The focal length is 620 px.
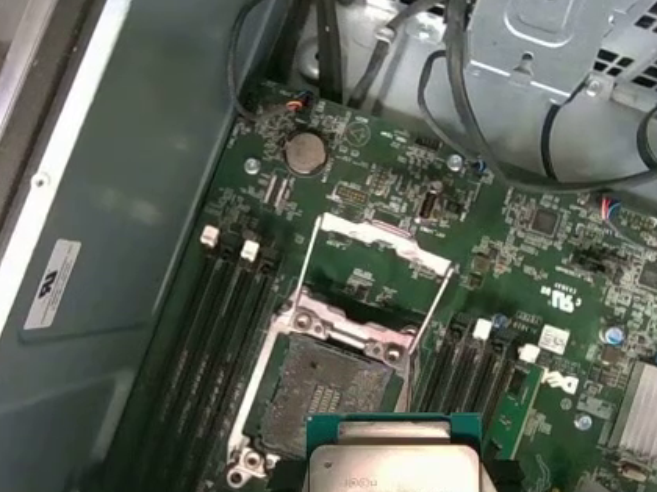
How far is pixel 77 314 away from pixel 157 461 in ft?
0.368

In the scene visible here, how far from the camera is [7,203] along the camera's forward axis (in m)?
0.165

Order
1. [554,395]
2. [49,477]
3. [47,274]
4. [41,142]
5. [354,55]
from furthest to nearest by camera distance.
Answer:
1. [354,55]
2. [554,395]
3. [49,477]
4. [47,274]
5. [41,142]

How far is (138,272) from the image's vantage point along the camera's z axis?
0.886 ft

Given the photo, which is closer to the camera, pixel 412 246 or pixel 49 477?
pixel 49 477

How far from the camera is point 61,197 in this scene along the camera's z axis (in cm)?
18.8

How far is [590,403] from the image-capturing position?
294 mm

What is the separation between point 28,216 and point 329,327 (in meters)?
0.162

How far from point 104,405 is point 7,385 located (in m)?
0.098

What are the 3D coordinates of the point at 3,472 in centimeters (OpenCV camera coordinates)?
(-11.4, 8.0, 22.2)

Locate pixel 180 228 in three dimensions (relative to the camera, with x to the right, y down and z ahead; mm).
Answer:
(-71, -8, 304)

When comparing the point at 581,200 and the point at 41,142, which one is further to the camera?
the point at 581,200

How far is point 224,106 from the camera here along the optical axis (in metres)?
0.302

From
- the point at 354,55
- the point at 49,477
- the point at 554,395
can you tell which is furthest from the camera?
the point at 354,55

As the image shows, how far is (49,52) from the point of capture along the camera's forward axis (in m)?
0.166

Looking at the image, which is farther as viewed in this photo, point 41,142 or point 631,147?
point 631,147

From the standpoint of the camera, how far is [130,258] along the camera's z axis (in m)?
0.257

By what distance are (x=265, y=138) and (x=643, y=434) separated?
232 mm

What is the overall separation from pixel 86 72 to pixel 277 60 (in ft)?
0.579

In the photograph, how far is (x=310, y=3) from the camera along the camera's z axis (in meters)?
0.331

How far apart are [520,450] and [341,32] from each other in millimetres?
234

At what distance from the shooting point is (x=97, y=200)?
0.212 metres

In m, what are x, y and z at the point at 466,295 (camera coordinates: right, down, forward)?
(0.068, 0.024, 0.301)
